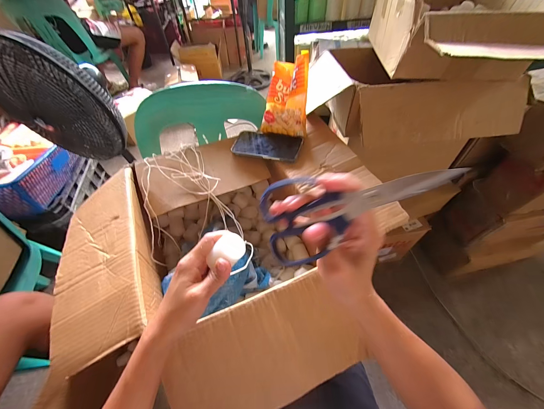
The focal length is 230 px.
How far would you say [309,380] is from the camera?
13.77 inches

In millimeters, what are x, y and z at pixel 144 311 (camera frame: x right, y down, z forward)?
(-194, 161, 347)

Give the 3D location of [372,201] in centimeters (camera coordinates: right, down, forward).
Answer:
(8.4, -0.2, 19.2)

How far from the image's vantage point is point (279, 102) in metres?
0.550

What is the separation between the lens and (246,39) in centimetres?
218.3

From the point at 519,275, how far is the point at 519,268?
0.032 meters

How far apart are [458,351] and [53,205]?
179.4 centimetres

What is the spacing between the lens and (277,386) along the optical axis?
13.35 inches

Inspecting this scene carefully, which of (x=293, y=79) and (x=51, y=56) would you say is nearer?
(x=293, y=79)

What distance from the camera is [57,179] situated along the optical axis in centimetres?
104.6

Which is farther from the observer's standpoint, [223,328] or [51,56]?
[51,56]

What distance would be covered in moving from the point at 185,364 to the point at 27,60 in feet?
2.840

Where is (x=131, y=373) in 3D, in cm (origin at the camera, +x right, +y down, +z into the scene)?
(-15.1, 18.3, 24.7)

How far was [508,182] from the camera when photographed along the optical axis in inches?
31.71

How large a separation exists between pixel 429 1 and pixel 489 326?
127.9 centimetres

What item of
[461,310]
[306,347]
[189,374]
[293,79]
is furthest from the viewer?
[461,310]

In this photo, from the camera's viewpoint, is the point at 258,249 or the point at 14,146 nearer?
the point at 258,249

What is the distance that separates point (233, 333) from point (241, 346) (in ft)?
0.071

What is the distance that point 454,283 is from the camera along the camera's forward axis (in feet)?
3.329

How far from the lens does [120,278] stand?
38.2cm

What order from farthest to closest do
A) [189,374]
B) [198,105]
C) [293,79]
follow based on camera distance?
[198,105] > [293,79] > [189,374]

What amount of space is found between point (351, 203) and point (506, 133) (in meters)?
0.690

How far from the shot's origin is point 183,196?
1.738 ft
